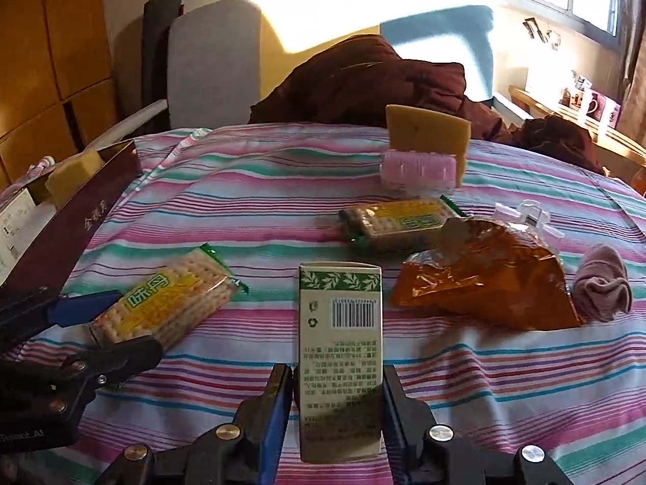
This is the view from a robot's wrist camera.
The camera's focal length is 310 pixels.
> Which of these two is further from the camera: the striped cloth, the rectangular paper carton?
striped cloth
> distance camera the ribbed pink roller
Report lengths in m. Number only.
0.237
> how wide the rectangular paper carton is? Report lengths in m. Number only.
0.029
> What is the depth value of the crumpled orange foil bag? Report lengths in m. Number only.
0.159
